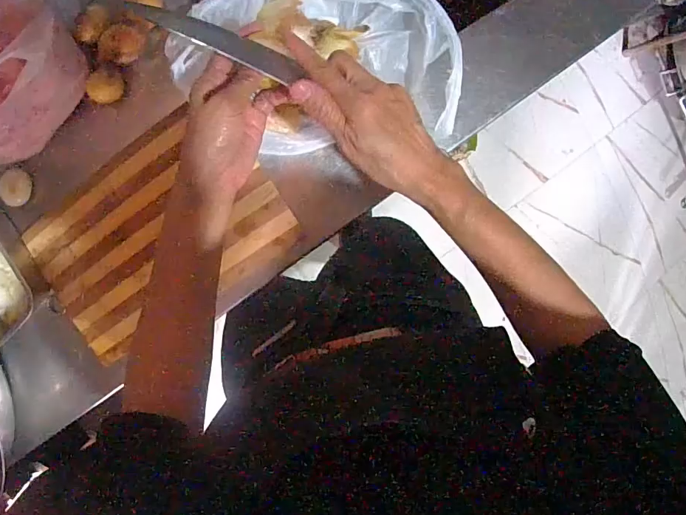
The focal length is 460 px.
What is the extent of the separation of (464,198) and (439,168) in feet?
0.096

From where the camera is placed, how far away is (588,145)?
1464mm

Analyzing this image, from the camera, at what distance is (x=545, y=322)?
35.9 cm

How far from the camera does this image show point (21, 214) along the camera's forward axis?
1.528 feet

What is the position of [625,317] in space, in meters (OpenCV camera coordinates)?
(1.237, 0.220, 1.669)

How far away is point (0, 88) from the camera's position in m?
0.314

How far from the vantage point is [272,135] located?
1.550ft

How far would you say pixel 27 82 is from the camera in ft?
1.097

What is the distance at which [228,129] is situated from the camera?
12.52 inches

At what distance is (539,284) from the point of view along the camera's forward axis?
0.346 meters

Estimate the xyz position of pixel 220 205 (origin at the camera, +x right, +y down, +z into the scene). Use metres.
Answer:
(-0.094, -0.041, 0.340)

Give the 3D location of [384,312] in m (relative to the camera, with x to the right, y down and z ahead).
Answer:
(0.052, 0.067, 0.559)

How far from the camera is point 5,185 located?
453 millimetres
